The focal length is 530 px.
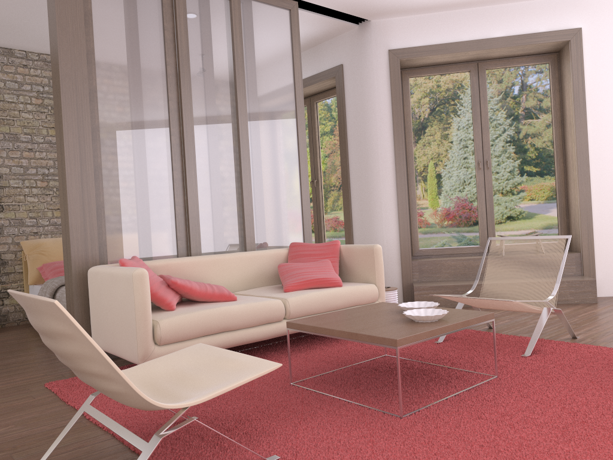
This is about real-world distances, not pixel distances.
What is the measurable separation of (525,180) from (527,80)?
45.4 inches

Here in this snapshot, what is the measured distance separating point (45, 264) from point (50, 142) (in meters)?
1.53

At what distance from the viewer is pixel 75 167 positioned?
3922mm

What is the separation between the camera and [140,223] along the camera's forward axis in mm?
4352

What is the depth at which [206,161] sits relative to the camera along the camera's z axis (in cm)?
471

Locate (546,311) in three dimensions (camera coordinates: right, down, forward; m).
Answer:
(1.65, 0.56, 3.65)

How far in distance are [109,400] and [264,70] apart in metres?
3.32

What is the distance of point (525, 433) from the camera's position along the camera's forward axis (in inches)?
88.5

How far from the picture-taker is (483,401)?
2.66 metres

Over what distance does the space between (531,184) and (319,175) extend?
273 cm

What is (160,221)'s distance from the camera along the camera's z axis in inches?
176

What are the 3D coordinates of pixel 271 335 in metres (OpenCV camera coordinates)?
(-0.25, 0.74, 3.75)

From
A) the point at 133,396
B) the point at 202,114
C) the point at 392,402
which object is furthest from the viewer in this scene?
the point at 202,114

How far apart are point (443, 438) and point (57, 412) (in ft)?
6.81

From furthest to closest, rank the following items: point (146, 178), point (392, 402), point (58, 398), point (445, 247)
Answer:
point (445, 247), point (146, 178), point (58, 398), point (392, 402)

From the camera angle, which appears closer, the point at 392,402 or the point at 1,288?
the point at 392,402

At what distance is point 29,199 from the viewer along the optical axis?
6.31 metres

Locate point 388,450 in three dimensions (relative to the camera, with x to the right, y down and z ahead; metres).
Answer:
(0.33, 0.89, 2.15)

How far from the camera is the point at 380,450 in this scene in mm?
2161

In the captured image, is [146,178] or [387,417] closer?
[387,417]

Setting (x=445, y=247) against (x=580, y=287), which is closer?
(x=580, y=287)

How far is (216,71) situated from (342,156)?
7.10 feet

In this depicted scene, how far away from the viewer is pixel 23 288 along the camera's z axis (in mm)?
6235
